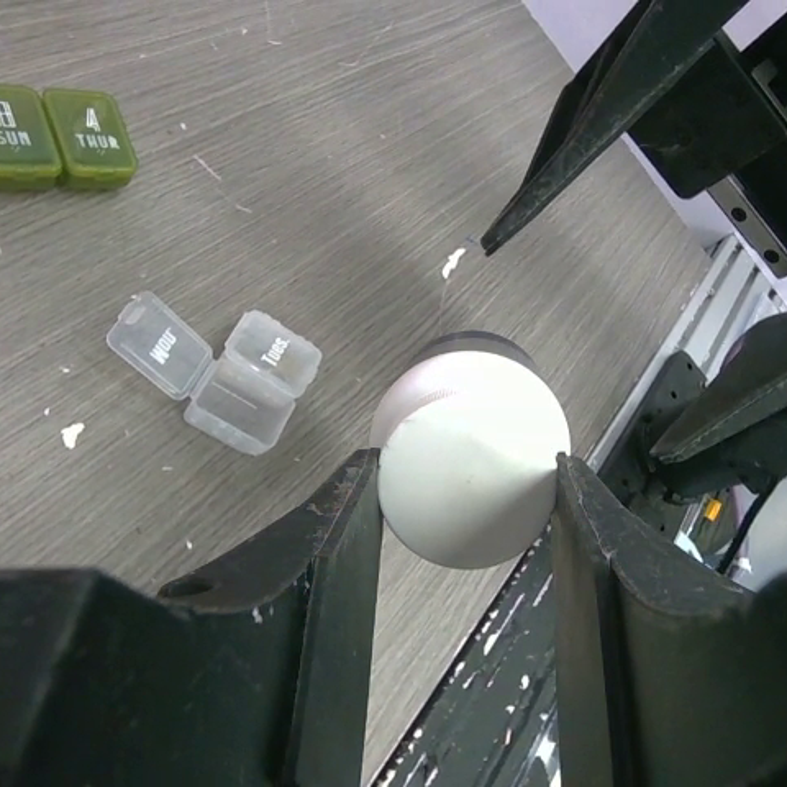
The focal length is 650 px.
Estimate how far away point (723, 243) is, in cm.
64.0
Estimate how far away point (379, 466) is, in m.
0.136
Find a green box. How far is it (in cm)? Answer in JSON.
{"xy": [86, 118], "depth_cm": 27.1}
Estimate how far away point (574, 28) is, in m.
0.581
